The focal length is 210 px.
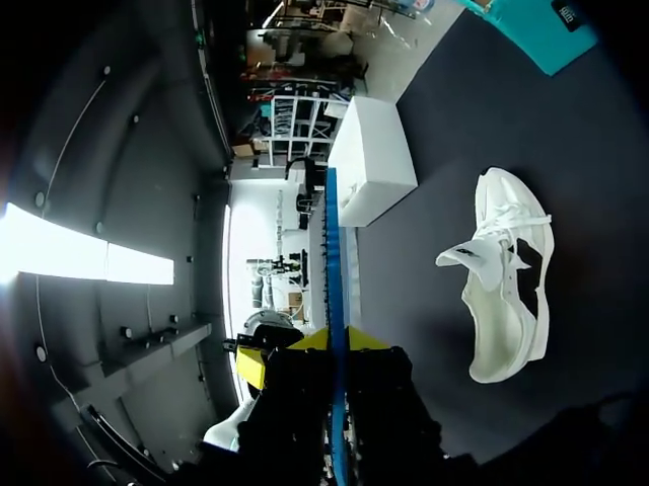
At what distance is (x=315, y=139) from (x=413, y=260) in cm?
404.3

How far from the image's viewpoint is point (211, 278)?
418.4cm

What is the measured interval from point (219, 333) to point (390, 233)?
4.952 m

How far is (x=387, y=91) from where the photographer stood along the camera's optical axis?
2010 mm

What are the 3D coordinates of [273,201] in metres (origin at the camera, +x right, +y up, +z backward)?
(-1.529, 1.091, -4.658)

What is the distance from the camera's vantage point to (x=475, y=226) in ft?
1.053

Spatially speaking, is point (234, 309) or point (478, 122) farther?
point (234, 309)

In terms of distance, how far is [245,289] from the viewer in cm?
438.9

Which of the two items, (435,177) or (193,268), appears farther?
(193,268)

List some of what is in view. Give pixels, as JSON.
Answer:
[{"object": "insole", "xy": [334, 252]}]

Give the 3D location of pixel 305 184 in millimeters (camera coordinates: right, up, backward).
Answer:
(-585, 1114, -3525)

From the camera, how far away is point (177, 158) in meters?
2.955

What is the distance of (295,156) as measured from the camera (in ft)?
15.009

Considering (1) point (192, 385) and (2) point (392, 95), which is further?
(1) point (192, 385)

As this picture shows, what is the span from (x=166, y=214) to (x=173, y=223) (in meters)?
0.332

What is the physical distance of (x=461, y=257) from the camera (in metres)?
0.172

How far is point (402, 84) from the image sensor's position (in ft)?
5.588

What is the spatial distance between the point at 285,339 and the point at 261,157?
533.8cm
